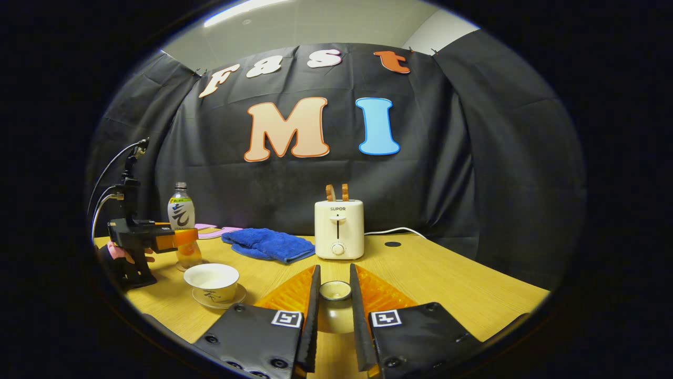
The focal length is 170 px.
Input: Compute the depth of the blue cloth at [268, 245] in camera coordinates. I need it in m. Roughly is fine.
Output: 0.46
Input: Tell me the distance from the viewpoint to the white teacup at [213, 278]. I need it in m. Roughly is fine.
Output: 0.18
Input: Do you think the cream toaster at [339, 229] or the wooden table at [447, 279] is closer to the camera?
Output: wooden table
